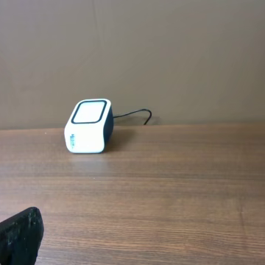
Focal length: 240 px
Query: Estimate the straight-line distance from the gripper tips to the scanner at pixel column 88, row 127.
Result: 44.2cm
